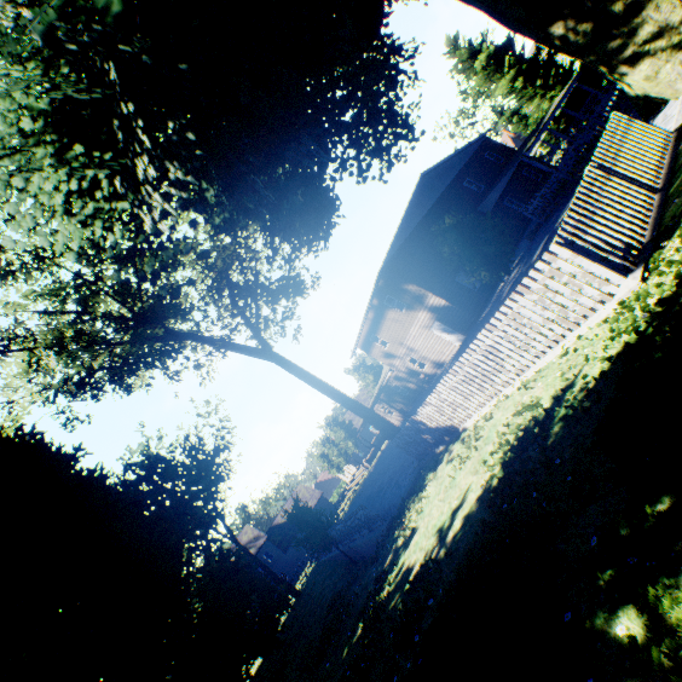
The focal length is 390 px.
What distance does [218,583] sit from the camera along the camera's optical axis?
789 inches

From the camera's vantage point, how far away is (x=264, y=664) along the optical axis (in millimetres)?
26513

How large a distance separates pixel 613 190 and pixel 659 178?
123 cm

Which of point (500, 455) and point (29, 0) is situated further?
point (29, 0)

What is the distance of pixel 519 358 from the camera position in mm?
8013

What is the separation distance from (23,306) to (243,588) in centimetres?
1809

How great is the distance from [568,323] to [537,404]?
5.09 ft

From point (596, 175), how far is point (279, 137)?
940cm

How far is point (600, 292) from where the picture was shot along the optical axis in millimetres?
6173

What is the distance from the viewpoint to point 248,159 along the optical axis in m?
13.3

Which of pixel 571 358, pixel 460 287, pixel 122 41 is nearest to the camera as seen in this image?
pixel 571 358

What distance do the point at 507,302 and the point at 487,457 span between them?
9.79 feet

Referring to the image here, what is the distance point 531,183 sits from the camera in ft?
110

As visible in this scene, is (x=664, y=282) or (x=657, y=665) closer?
(x=657, y=665)

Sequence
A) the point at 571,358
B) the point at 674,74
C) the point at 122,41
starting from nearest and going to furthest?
the point at 571,358, the point at 122,41, the point at 674,74

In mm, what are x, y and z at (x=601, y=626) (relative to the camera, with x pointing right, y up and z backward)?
(1937, -2132, -2864)

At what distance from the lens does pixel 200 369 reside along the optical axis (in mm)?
32160

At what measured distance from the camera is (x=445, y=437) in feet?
38.8

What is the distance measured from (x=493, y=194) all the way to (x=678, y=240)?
26582 millimetres

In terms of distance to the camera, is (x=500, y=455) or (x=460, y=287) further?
(x=460, y=287)

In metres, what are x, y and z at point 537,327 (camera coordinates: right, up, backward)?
(3.60, 0.24, -7.24)

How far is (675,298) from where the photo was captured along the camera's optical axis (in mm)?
4612

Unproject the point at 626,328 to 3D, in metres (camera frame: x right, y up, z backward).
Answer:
(3.77, 0.15, -5.26)
